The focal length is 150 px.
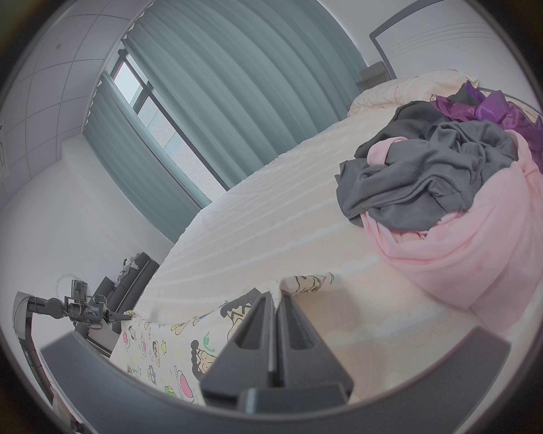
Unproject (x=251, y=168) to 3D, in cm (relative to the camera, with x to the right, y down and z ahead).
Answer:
(-19.4, -49.7, 145.4)

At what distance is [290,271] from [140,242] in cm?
266.2

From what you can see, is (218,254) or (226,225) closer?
(218,254)

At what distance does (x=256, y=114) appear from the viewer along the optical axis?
3.769 ft

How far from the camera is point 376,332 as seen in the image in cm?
9.1

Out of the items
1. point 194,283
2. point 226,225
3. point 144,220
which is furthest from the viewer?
point 144,220

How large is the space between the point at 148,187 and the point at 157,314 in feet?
6.872

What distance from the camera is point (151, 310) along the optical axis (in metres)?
0.398

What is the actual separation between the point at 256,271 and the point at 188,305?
21.4 centimetres

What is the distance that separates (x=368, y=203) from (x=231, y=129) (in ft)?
4.757

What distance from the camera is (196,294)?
31.1 centimetres

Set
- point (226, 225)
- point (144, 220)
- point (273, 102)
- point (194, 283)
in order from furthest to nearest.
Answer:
point (144, 220) > point (273, 102) > point (226, 225) > point (194, 283)

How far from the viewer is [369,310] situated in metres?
0.109

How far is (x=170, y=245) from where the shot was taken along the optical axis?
2.257 m

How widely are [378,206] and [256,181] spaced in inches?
27.90

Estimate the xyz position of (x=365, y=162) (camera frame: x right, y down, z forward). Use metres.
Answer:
(0.166, -0.094, 0.218)

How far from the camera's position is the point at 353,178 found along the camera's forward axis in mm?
221

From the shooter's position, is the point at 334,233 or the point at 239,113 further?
the point at 239,113

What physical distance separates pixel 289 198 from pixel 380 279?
11.83 inches

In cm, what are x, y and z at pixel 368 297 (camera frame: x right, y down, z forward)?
(9.9, 8.2, 11.9)

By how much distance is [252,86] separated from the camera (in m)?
1.004

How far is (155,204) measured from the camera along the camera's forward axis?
6.209 feet

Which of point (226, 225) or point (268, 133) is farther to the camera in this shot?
point (268, 133)
